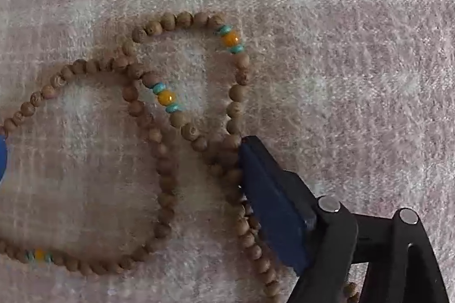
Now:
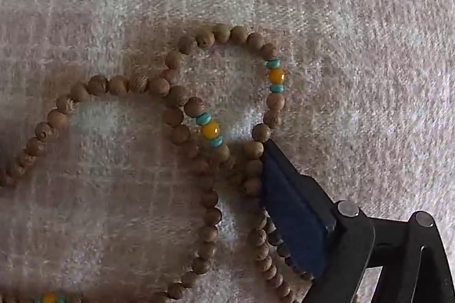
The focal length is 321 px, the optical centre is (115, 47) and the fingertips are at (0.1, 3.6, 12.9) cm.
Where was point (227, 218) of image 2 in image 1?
[190, 188]
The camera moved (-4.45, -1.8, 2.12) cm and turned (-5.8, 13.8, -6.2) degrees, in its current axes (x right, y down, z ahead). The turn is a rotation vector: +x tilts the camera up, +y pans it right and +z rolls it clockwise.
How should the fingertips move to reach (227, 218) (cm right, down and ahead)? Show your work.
In image 1: (190, 188)
Lens distortion: too large to triangulate
Depth by eye ≈ 9.5 cm
Right of the camera ≈ 3.9 cm
Down from the camera ≈ 5.9 cm
From the fingertips = (right, down, depth) − fingertips = (3.9, 5.9, 9.5) − (0.1, 3.6, 12.9) = (3.8, 2.3, -3.4) cm
Between the fingers? maybe
